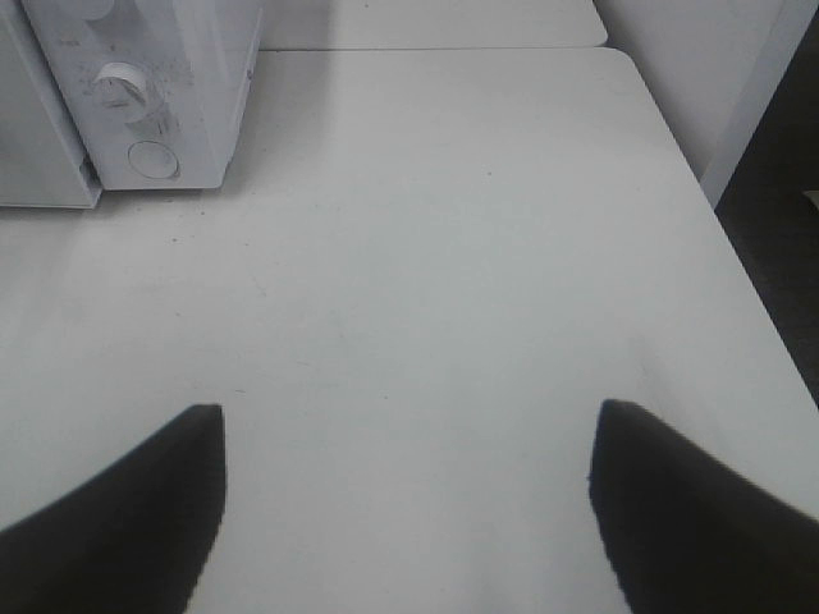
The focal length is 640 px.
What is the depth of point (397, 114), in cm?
61.7
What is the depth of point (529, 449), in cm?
38.6
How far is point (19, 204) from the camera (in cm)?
52.4
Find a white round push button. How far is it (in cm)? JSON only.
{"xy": [151, 159], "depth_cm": 49.2}
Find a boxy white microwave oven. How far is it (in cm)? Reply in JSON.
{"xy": [123, 92], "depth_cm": 43.0}
